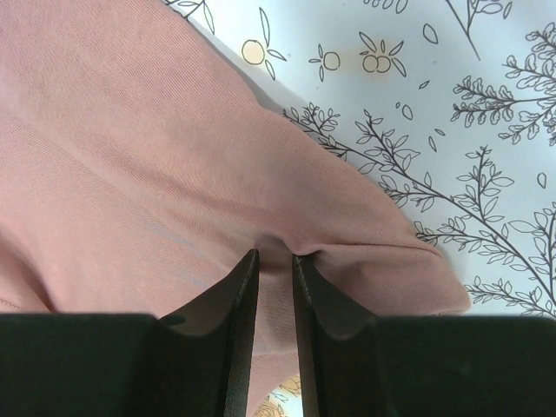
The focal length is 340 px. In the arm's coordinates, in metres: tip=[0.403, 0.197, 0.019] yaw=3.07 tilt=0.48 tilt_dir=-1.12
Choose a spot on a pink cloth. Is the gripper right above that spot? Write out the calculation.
Pink cloth: at (148, 169)
Going straight down, the gripper lands at: (277, 252)
Error right in the image ≈ -0.058 m
Error up in the image ≈ 0.035 m
Image right, in the arm's axes = (cos(yaw), sin(yaw)) = (cos(3.07), sin(3.07)) = (-0.997, 0.072)
Image up, in the arm's axes = (-sin(yaw), cos(yaw)) = (-0.072, -0.997)
Move = error right × image right + error up × image up = -0.058 × (-0.997, 0.072) + 0.035 × (-0.072, -0.997) = (0.055, -0.039) m
Goal = tip + move = (0.403, 0.197) + (0.055, -0.039) = (0.458, 0.158) m
Length of the move = √(0.055² + (-0.039)²) = 0.067 m
Lined up (within 0.02 m)? 0.067 ≥ 0.02, so no
